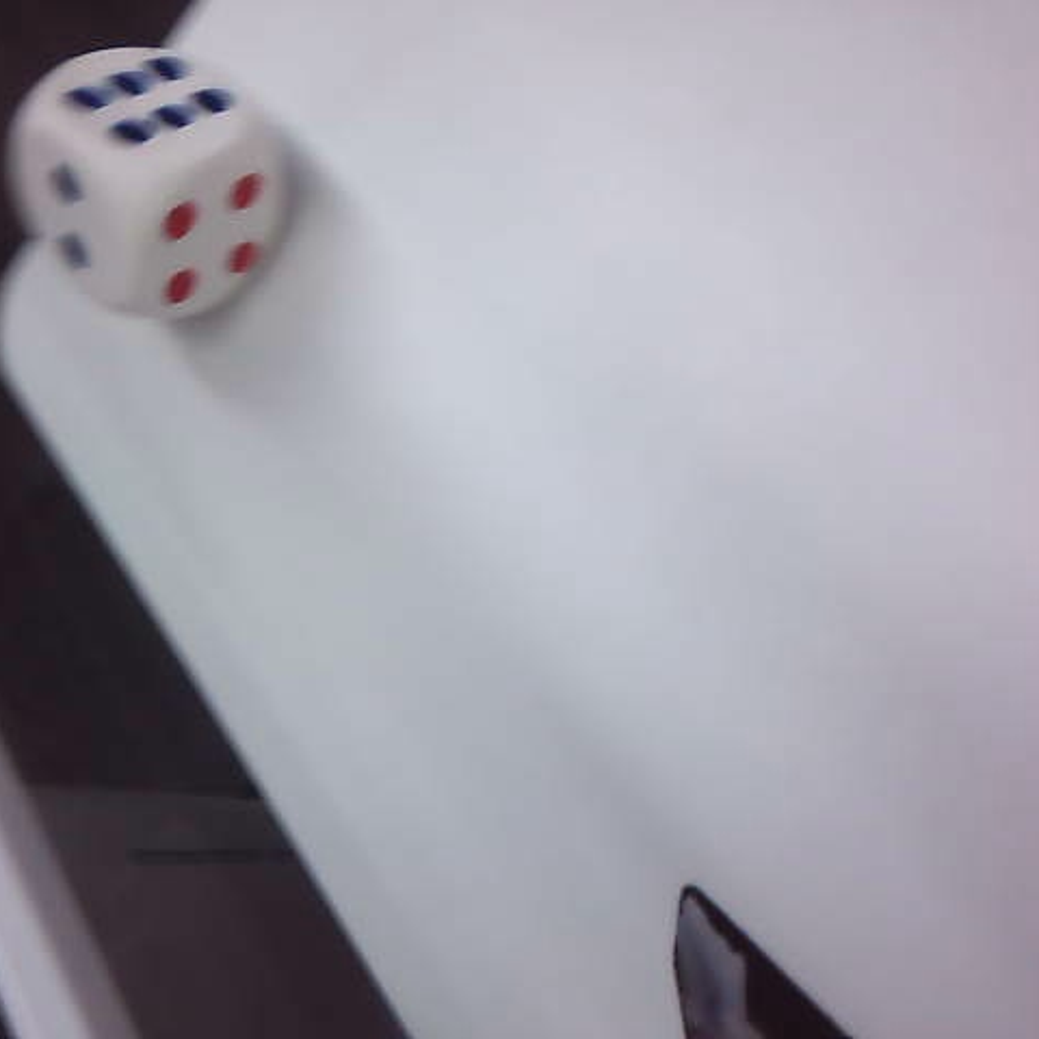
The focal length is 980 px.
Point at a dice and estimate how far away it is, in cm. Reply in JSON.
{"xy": [150, 178], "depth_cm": 36.8}
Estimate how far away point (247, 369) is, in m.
0.452
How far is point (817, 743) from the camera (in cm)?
30.6
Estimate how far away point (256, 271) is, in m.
0.456
